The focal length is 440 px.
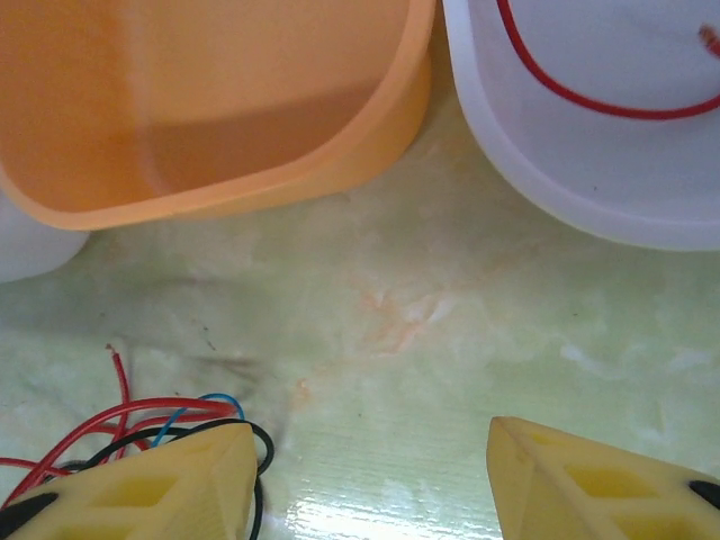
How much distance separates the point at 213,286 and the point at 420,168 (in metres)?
0.106

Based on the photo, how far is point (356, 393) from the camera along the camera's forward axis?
0.178 metres

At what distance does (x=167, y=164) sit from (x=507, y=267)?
158mm

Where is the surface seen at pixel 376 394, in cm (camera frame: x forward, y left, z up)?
(17.6, -0.5, -4.9)

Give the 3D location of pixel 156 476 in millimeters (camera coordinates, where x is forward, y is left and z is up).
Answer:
(71, 34, -34)

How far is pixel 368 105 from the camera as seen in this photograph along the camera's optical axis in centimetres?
10.8

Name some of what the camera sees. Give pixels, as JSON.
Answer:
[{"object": "single loose red wire", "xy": [608, 110]}]

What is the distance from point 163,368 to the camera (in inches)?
8.20

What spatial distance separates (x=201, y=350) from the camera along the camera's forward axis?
7.95 inches

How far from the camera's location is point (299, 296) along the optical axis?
18.7cm

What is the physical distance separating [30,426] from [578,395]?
273 mm

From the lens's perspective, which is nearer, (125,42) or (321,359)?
(321,359)

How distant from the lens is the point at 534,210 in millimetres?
158

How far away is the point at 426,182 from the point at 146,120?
13.8 centimetres

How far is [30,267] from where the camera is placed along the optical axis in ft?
0.663

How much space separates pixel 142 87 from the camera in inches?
8.19

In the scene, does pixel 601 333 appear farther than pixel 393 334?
No
